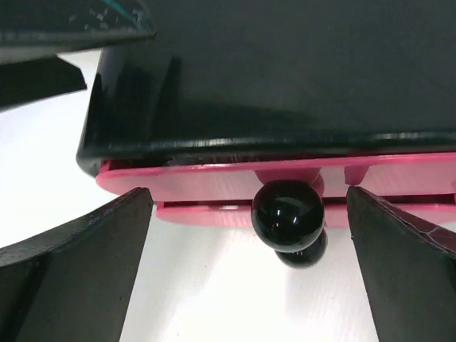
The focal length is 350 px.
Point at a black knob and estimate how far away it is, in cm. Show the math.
Location: (287, 208)
Opposite edges: (253, 225), (323, 220)
Apparent size = √((323 - 253)² + (225 - 220)²) = 70 px
Actual size ≈ 2.8 cm
Depth = focal length × actual size / apparent size = 350 × 2.8 / 70 = 14.0 cm
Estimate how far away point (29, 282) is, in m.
0.069
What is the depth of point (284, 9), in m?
0.143
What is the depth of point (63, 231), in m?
0.095
